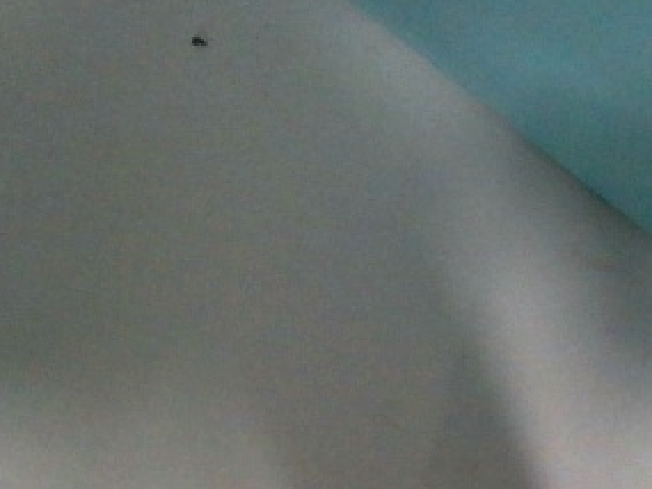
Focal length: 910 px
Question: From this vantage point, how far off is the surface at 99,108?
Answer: Roughly 0.217 meters.

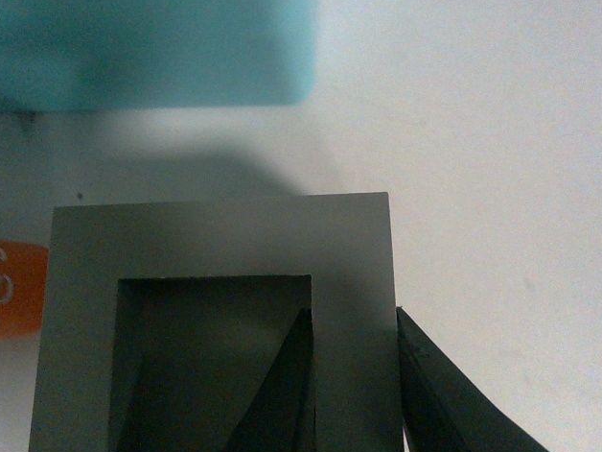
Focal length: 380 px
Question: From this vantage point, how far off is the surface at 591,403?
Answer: Roughly 0.155 meters.

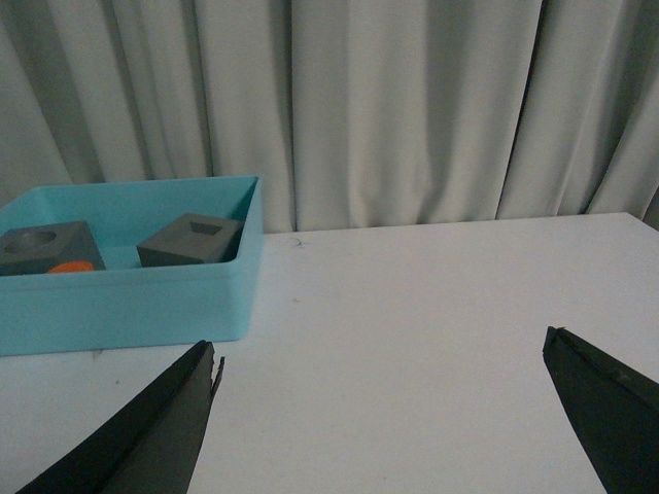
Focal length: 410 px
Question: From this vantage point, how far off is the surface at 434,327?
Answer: Roughly 0.455 meters.

